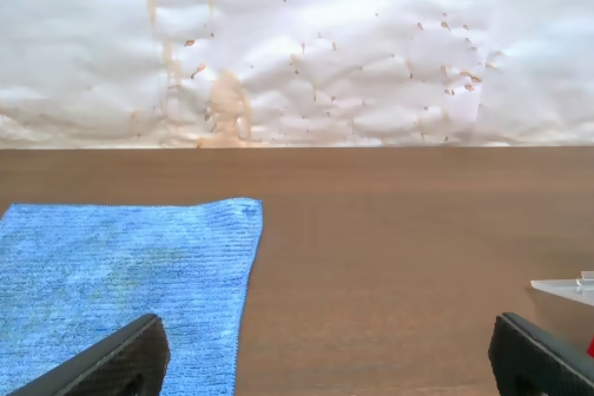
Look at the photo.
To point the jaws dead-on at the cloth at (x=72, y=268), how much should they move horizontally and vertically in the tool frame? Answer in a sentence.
Shift 245mm to the left and 144mm down.
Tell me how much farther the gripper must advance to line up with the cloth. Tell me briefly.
Roughly 201mm ahead of the tips.
